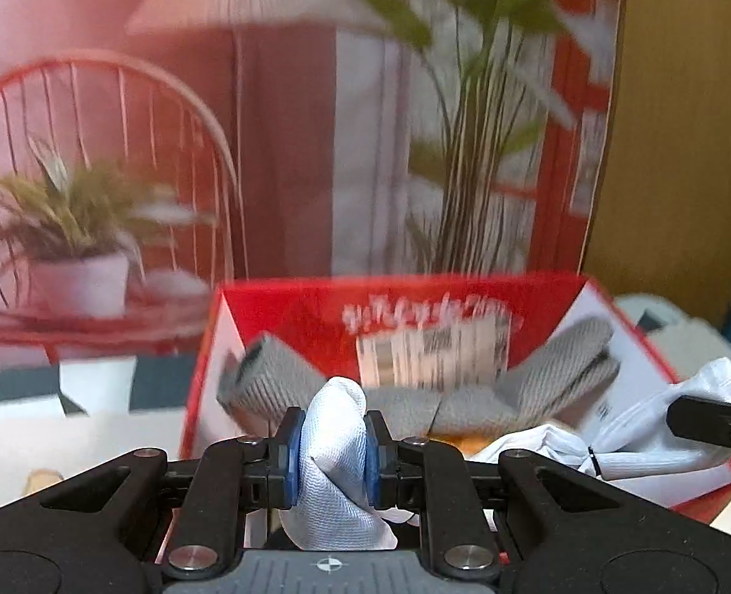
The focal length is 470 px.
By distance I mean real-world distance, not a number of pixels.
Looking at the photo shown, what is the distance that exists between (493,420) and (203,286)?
1.326 ft

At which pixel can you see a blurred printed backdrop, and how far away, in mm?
(227, 93), 444 mm

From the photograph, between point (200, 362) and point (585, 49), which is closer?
point (200, 362)

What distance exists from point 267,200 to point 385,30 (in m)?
0.238

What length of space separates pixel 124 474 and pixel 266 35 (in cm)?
46.2

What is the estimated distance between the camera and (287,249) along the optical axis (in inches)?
22.11

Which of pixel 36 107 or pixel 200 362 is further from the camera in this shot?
pixel 36 107

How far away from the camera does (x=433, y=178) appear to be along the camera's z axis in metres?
0.554

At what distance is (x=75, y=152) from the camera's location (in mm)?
425

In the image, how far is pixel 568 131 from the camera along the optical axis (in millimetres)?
553

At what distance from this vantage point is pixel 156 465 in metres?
0.083

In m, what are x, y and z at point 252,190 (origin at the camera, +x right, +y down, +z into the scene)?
(-0.128, -0.122, 0.511)

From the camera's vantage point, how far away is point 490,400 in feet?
0.964

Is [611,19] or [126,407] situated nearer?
[126,407]

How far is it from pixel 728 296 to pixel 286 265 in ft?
2.295

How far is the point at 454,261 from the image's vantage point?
0.621 m

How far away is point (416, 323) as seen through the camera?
1.182 feet

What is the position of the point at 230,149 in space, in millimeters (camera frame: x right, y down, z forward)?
(-147, -163, 478)
